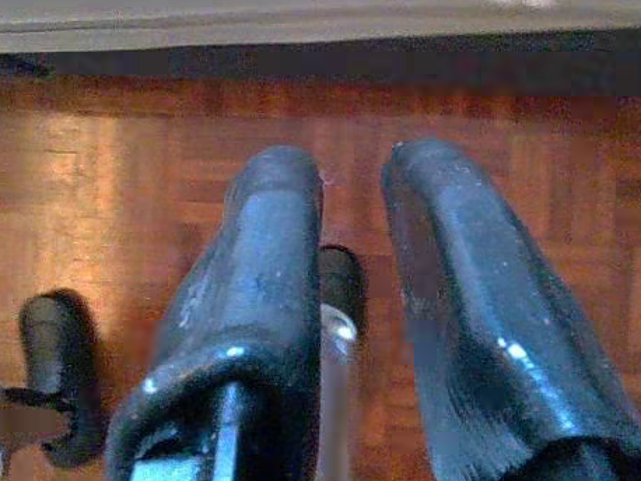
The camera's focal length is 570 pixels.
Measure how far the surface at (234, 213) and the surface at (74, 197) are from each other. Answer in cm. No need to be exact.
About 69 centimeters apart.
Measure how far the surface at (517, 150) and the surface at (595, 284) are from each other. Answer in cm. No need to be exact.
About 18 centimeters apart.
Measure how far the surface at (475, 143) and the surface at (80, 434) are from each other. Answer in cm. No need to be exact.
About 57 centimeters apart.
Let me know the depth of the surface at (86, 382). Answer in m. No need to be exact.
Close to 0.69 meters.
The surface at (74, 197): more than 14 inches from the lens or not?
Yes.
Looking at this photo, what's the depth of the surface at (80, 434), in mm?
Looks like 680 millimeters.
